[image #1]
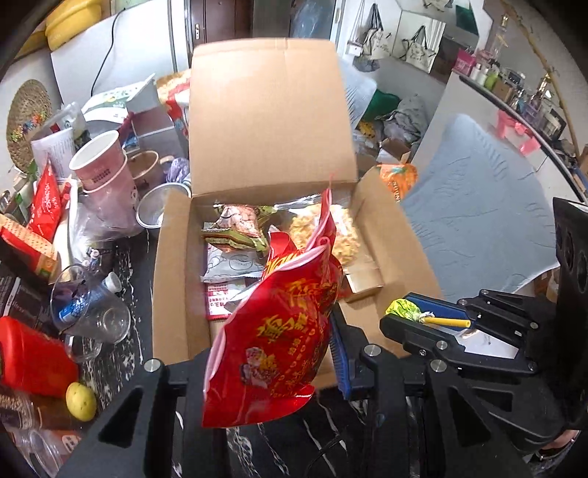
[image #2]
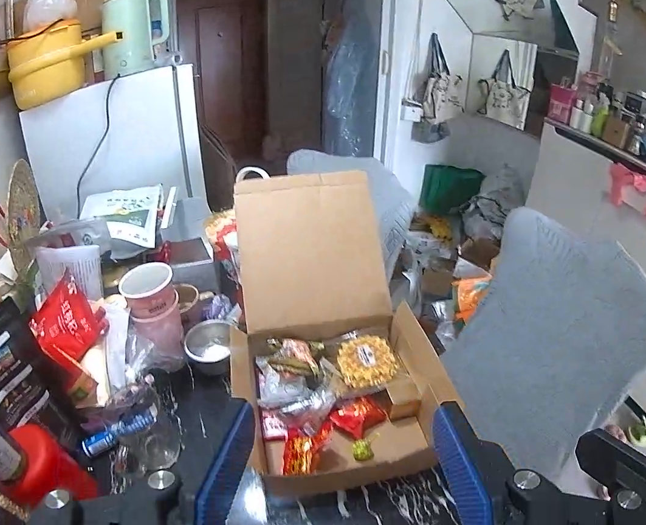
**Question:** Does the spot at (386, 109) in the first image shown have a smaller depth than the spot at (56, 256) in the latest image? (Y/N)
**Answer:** N.

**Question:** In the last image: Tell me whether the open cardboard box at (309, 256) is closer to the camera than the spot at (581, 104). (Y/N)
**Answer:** Y.

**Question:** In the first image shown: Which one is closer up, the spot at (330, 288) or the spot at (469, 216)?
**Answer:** The spot at (330, 288).

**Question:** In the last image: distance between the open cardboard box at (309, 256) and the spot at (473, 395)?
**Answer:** About 49.6 cm.

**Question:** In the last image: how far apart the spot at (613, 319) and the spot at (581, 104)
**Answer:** About 123.4 cm.

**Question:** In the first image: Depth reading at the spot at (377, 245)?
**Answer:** About 28.3 cm.

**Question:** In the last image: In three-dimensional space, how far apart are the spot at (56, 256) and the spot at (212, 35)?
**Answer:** About 345.6 cm.

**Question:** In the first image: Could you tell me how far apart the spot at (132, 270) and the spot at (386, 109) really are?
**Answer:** About 204.3 cm.

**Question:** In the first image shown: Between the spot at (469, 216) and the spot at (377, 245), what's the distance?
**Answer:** About 34.4 cm.

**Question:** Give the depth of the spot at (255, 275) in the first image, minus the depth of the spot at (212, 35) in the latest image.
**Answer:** -281.2 cm.

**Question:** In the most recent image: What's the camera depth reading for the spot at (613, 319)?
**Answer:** About 53.9 cm.

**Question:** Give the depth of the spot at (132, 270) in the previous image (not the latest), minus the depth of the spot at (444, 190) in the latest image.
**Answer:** -189.3 cm.

